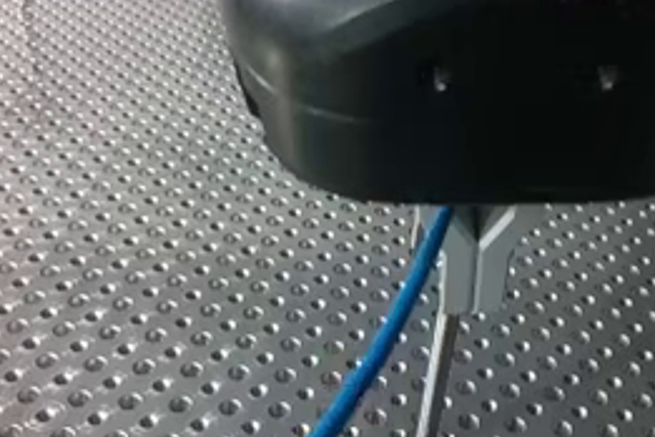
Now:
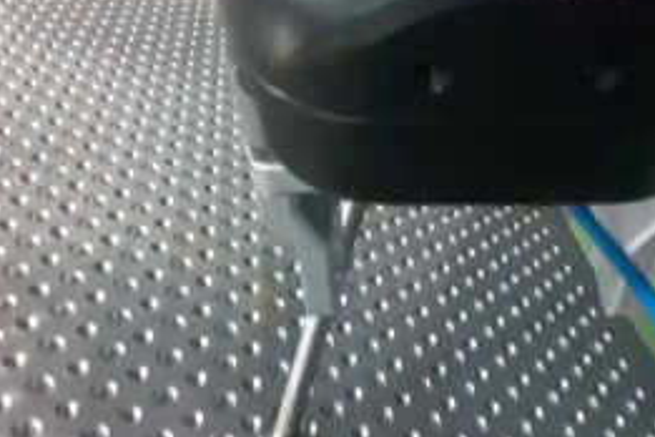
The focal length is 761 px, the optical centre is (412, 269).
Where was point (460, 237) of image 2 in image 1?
[600, 242]
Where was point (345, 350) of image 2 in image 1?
[482, 364]
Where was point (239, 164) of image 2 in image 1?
hidden
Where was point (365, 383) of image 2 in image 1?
[499, 395]
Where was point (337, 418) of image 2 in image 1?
[473, 428]
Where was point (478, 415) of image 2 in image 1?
[609, 423]
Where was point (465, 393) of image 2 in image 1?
[597, 401]
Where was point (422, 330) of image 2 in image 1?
[557, 341]
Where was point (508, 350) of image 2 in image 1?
[644, 356]
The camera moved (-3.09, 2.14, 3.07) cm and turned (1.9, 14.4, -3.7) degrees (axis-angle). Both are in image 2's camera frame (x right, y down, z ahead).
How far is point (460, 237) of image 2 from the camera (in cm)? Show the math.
In image 1: (600, 242)
Lens distortion: small
Corrected for the turn = (600, 242) rotated by (-1.9, -14.4, 3.7) degrees = (406, 274)
Disparity in x = 406 − 460 = -54 px
Pixels from centre = 406 − 412 = -6 px
Depth = (focal length × move right − pixels from centre × move ahead) / disparity = (761 × (-3.09) − (-6) × 3.07) / (-54) = (-2351.49 − (-18.42)) / (-54) = -2333.07 / (-54) = 43.2 cm
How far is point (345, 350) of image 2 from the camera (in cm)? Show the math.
In image 1: (482, 364)
Lens distortion: small
Corrected for the turn = (482, 364) rotated by (-1.9, -14.4, 3.7) degrees = (282, 389)
Disparity in x = 282 − 345 = -63 px
Pixels from centre = 282 − 412 = -130 px
Depth = (focal length × move right − pixels from centre × move ahead) / disparity = (761 × (-3.09) − (-130) × 3.07) / (-63) = (-2351.49 − (-399.1)) / (-63) = -1952.39 / (-63) = 31.0 cm
